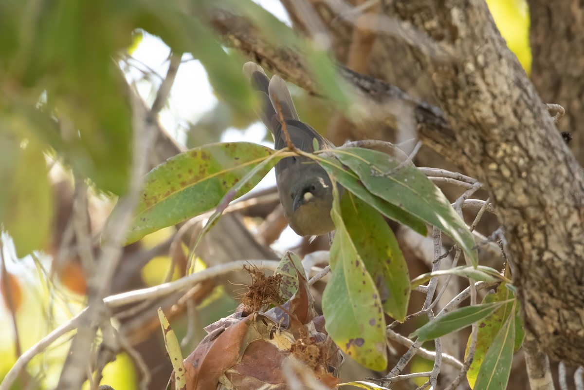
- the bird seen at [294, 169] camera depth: 62.0 cm
